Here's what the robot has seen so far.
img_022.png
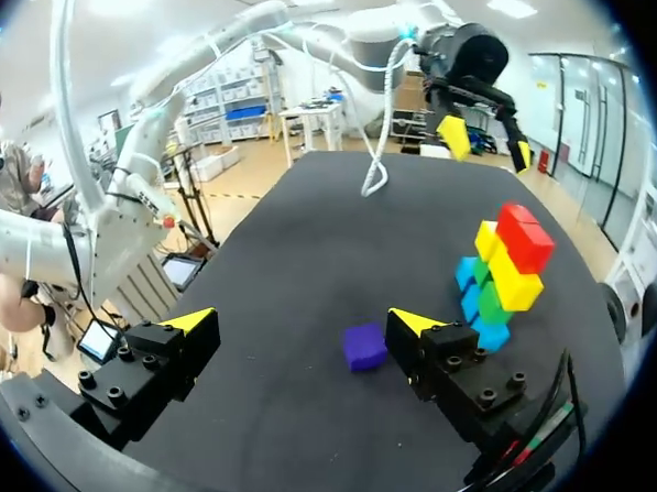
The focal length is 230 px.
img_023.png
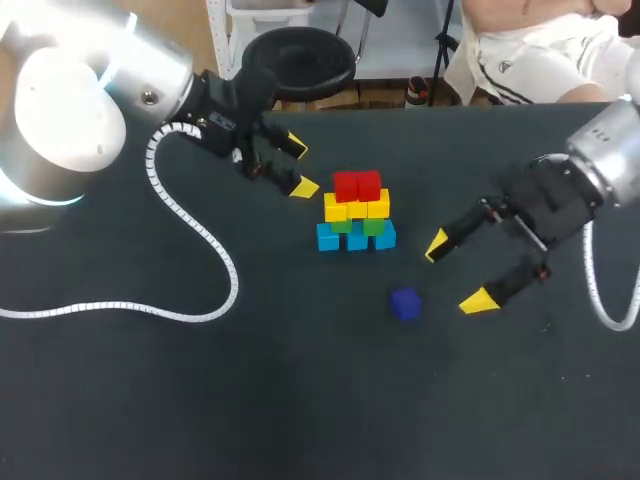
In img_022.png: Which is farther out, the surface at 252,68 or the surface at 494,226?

the surface at 252,68

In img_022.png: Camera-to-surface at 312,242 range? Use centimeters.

33 centimeters

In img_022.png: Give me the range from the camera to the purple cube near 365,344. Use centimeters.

17 centimeters

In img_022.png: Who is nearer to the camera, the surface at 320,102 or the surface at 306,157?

the surface at 306,157

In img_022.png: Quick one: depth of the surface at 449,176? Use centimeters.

50 centimeters

